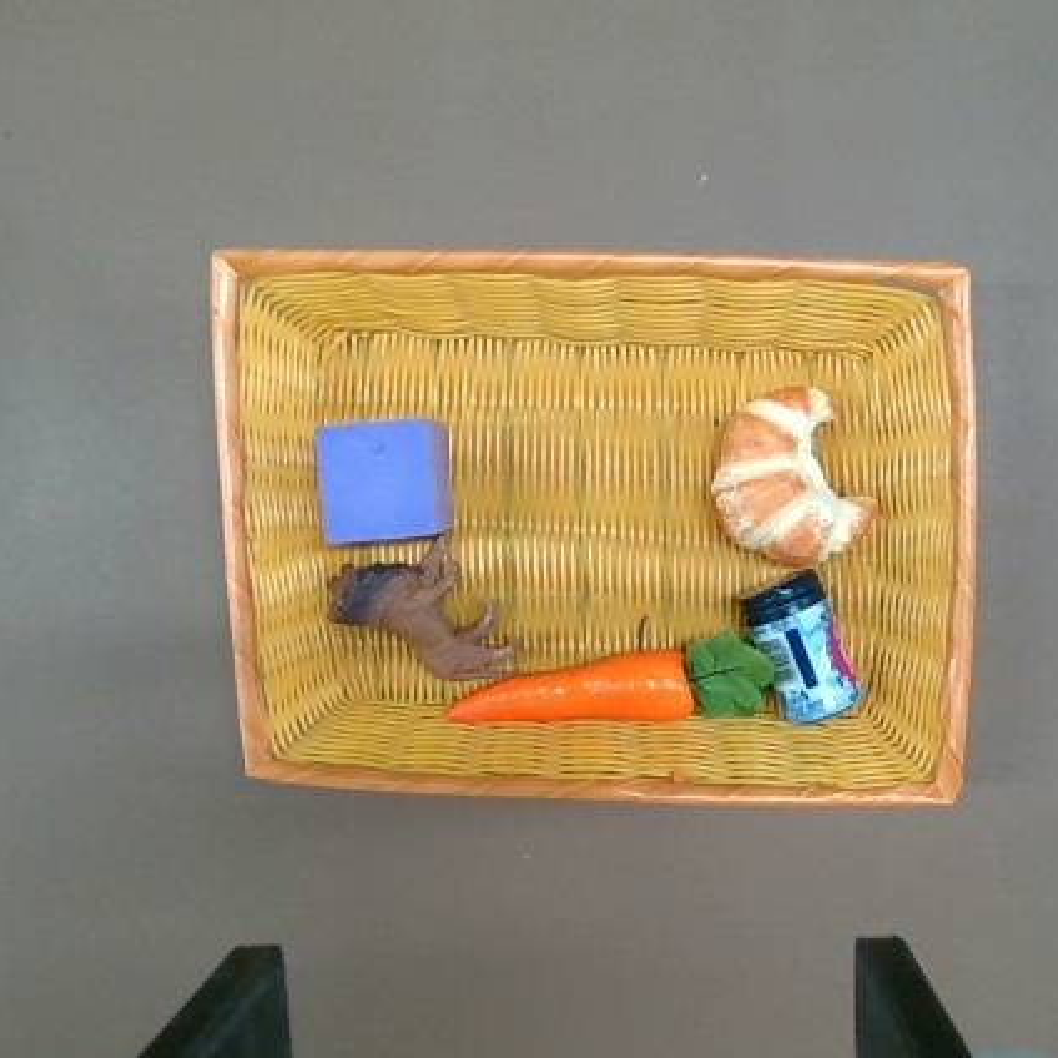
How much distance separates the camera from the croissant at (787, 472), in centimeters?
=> It's 51.7 cm away.
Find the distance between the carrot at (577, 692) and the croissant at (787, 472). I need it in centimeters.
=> Just about 16.9 cm.
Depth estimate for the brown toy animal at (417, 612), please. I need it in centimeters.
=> It's roughly 54.5 cm from the lens.
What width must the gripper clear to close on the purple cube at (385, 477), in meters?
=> About 0.067 m.
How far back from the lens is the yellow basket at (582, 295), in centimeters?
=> 50.6 cm or so.
